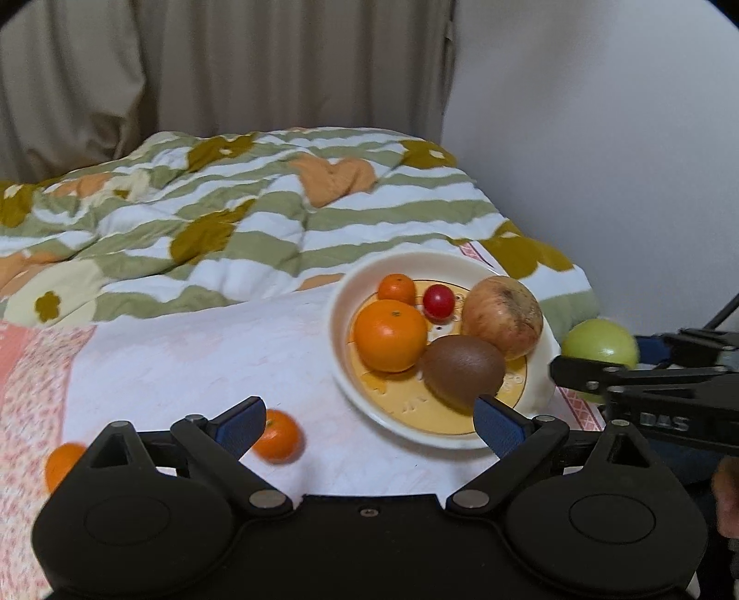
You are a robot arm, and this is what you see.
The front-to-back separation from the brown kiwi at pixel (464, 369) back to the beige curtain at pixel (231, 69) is 26.6 inches.
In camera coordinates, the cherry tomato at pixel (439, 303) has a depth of 11.9 inches.
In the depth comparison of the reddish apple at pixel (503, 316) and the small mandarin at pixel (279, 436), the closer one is the small mandarin.
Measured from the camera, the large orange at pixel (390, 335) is 9.8 inches away.
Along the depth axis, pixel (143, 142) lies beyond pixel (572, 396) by 26.3 inches.
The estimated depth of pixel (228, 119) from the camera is 42.1 inches.
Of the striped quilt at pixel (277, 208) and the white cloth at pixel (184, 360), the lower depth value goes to the white cloth.
